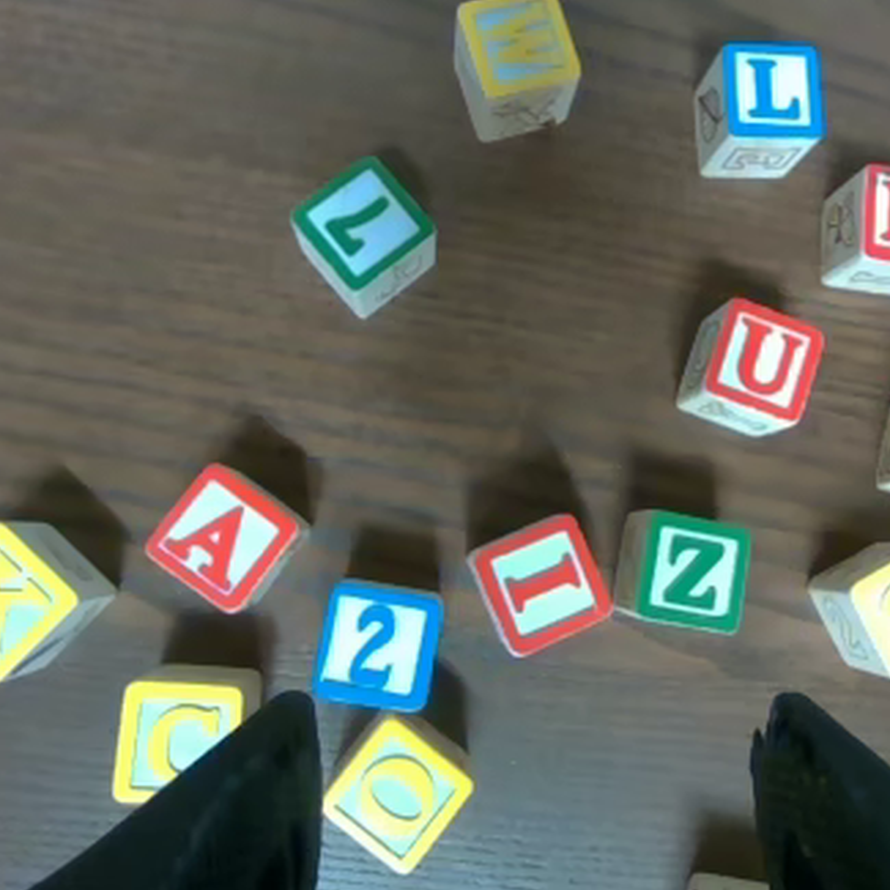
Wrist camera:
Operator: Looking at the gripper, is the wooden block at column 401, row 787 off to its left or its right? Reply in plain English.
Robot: For the wooden block at column 401, row 787, it's left.
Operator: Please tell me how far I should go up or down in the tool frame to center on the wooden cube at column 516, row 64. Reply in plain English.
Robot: The wooden cube at column 516, row 64 is 0.054 metres up.
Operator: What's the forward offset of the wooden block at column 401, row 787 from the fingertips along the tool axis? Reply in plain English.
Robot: 0.095 metres ahead.
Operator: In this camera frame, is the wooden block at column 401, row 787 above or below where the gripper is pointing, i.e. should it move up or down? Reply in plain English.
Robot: Move the hand down.
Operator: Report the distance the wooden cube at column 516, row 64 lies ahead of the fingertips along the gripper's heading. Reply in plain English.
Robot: That'd be 0.207 metres.
